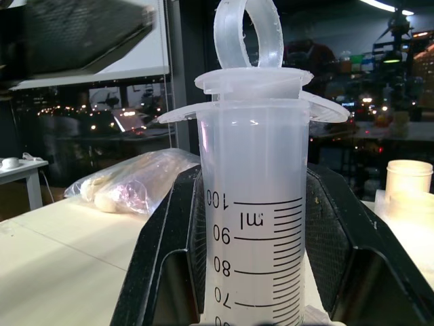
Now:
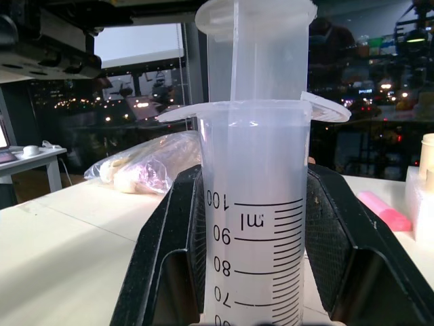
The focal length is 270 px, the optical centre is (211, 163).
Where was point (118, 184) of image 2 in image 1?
[98, 203]
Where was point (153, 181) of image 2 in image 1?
[134, 201]
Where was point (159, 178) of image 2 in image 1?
[140, 199]
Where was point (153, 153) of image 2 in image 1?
[135, 172]
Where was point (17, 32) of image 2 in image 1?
moved
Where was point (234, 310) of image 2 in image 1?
moved
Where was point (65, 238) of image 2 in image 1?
[40, 263]
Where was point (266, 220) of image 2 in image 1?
moved
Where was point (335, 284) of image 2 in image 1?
on the gripper
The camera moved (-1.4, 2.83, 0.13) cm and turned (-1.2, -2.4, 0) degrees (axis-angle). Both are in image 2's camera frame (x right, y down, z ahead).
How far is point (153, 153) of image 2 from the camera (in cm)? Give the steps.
Match in image 1: (135, 172)
Lens distortion: small
With the camera's turn undone = (135, 172) rotated by (1.2, 2.4, 0) degrees = (147, 166)
Parallax in y = 166 − 153 = 13 px
Pixels from centre = 166 − 163 = 3 px
Depth = (focal length × move down − pixels from centre × move ahead) ÷ parallax = (270 × 2.83 − 3 × 0.13) ÷ 13 = (764.1 − 0.39) ÷ 13 = 763.71 ÷ 13 = 58.7 cm
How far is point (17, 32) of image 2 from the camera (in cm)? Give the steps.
Match in image 1: it moved, so can't triangulate
Depth ≈ 7.6 cm
